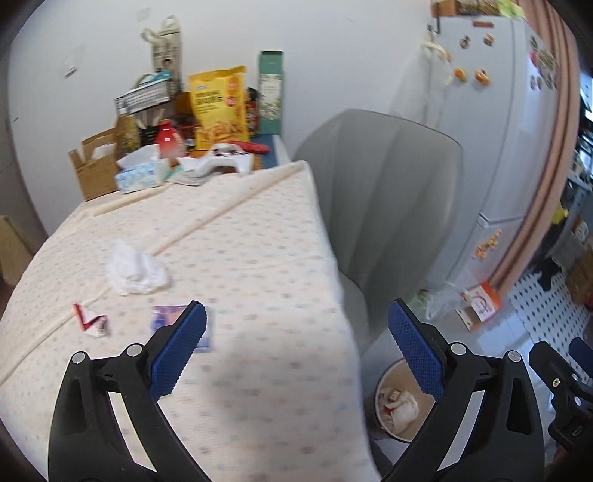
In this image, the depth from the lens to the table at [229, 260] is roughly 31 cm.
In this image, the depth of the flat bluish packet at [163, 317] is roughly 21 cm.
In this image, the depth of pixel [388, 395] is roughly 58 cm.
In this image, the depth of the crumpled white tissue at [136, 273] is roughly 23 cm.
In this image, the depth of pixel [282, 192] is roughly 46 cm.
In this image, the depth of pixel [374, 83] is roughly 81 cm.
